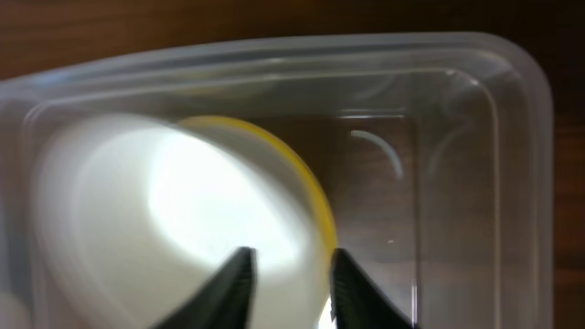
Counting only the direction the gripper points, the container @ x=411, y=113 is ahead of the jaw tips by 9.5cm.
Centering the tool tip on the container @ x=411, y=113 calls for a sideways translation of 6.9cm to the right.
